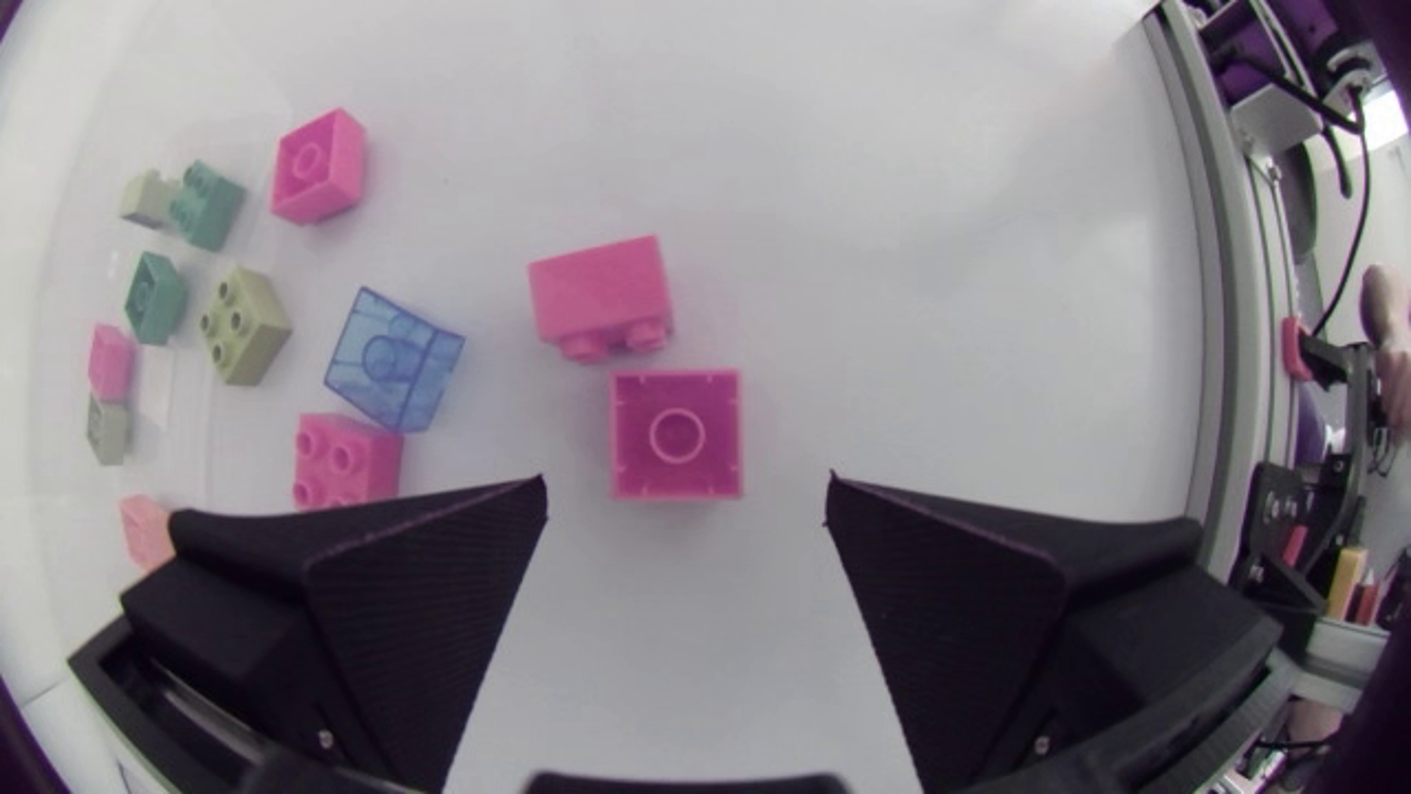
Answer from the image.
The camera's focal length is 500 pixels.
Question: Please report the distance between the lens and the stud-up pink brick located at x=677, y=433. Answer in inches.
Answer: 4.8 inches

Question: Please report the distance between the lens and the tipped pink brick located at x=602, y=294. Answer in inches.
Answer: 4.4 inches

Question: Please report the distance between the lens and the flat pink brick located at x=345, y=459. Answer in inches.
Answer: 4.8 inches

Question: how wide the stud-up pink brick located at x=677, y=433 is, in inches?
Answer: 1.2 inches

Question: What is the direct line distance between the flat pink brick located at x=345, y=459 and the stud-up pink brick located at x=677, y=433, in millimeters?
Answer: 100 millimeters

